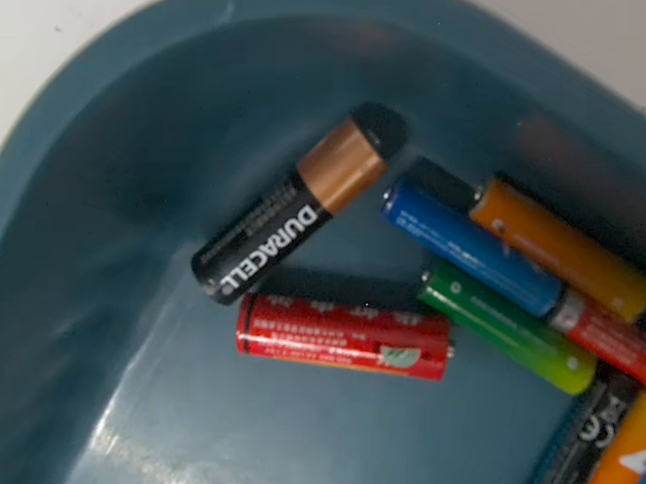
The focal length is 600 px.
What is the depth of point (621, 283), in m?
0.130
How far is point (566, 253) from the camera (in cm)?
13.0
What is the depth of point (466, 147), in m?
0.131
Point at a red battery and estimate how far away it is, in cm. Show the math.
Location: (288, 329)
Edge pixels: (237, 319), (453, 349)
Apparent span = √((453 − 237)² + (349 − 319)²) = 218 px
Actual span ≈ 5.0 cm
Distance from the camera = focal length × actual span ÷ apparent span = 600 × 5.0 ÷ 218 = 13.8 cm
